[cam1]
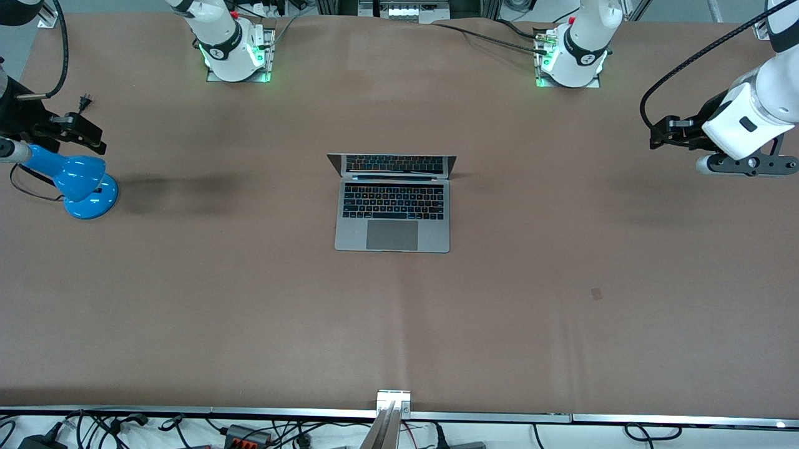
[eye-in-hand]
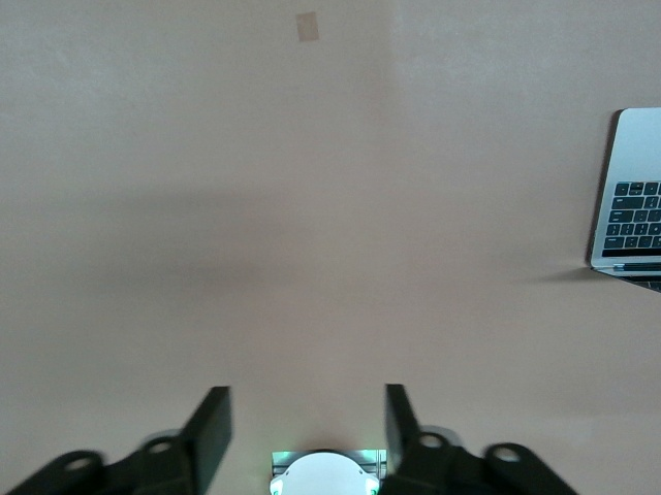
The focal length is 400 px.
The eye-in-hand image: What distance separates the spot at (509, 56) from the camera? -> 18.6 in.
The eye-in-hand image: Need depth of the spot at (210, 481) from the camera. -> 5.4 in.
